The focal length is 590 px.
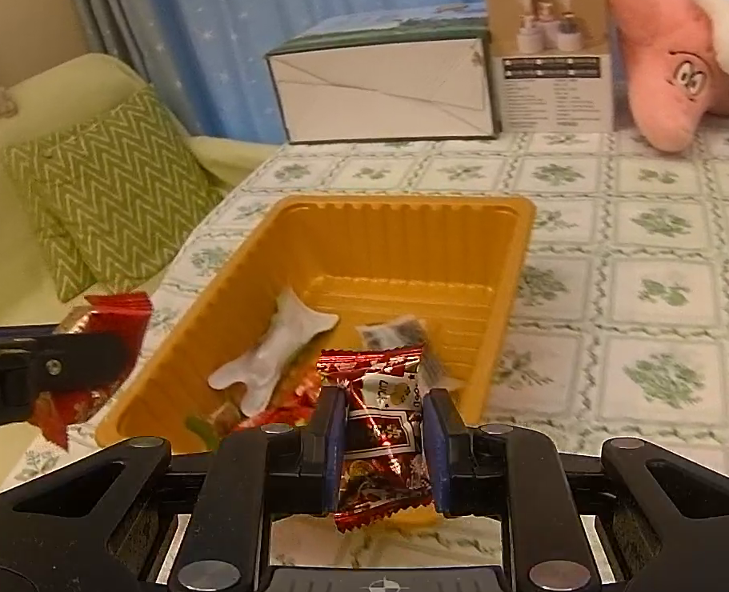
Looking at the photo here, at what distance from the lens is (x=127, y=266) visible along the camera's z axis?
121.6 centimetres

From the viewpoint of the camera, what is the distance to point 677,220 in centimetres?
45.9

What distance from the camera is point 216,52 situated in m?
1.32

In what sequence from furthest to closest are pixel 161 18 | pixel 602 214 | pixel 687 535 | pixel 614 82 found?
1. pixel 161 18
2. pixel 614 82
3. pixel 602 214
4. pixel 687 535

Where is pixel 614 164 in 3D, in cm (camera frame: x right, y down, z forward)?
(25.3, -13.1, 55.8)

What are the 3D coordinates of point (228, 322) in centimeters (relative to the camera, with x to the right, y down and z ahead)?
(-9.7, 1.9, 42.0)

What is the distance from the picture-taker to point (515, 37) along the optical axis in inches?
23.30

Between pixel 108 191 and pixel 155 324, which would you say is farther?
pixel 108 191

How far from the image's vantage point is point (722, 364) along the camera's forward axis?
1.105 ft

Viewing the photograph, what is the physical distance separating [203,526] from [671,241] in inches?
18.28

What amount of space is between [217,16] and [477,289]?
43.85 inches

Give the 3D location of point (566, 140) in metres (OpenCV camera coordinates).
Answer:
(0.224, -0.171, 0.624)

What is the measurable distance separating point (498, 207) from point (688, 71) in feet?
1.07

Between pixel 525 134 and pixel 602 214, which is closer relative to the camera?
pixel 602 214

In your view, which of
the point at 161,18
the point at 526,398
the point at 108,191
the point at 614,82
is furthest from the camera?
the point at 161,18

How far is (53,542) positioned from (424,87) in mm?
652

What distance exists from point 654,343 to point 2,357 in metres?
0.37

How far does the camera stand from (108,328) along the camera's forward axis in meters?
0.21

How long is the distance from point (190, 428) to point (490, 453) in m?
0.31

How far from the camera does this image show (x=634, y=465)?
8.1 cm

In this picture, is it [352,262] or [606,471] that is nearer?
[606,471]

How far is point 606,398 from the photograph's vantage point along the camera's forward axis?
0.34 m

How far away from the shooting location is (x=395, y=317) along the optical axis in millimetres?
427
